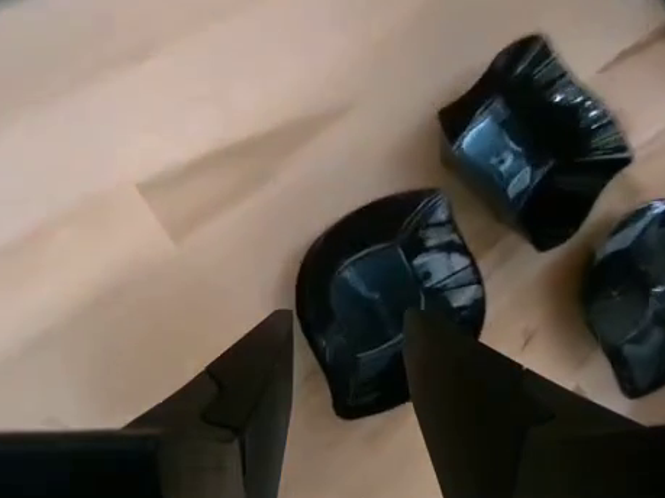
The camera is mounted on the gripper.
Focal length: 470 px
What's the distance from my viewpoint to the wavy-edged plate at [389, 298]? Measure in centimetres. Its depth is about 20 centimetres.
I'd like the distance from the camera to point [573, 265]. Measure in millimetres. Its depth is about 271 millimetres.
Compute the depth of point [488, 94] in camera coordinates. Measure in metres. Roughly 0.23 metres from the viewpoint.
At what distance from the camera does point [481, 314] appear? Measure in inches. Close to 9 inches.
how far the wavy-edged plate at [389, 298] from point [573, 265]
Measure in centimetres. Straight line: 13 centimetres.
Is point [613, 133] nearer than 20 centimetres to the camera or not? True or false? False.
